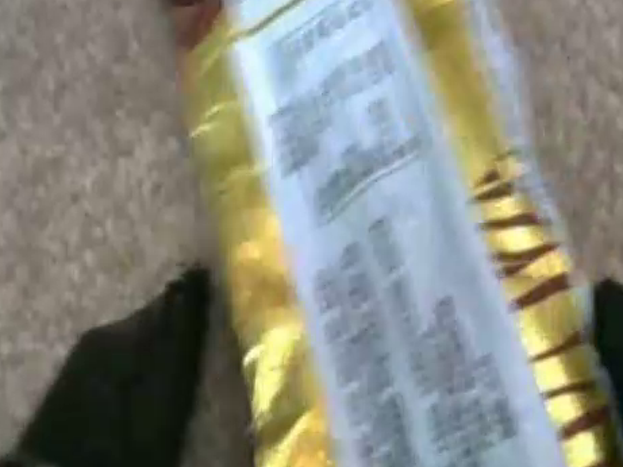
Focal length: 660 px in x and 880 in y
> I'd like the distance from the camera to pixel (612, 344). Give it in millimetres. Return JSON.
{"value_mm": 115}
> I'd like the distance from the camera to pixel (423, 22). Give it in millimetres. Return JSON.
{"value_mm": 143}
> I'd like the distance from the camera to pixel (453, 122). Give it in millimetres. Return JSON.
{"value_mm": 133}
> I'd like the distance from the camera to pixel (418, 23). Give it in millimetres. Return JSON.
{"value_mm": 143}
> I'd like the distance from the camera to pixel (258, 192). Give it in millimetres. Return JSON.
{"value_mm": 137}
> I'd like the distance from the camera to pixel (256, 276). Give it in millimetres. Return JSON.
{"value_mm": 130}
